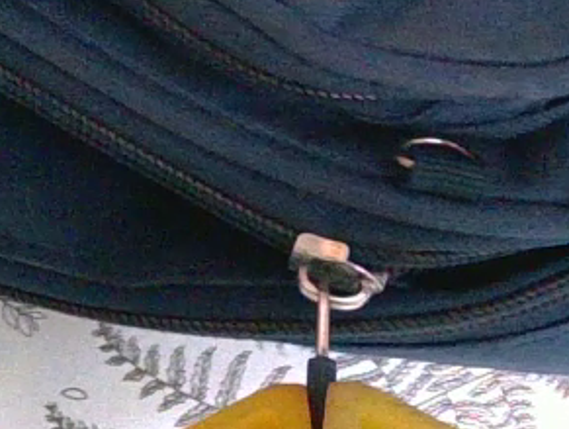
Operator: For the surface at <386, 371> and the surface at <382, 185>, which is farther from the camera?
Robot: the surface at <386, 371>
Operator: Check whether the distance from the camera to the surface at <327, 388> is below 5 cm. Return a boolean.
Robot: false
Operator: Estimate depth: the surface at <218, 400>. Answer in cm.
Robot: 17.5 cm
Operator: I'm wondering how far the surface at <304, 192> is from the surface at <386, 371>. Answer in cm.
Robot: 8.7 cm
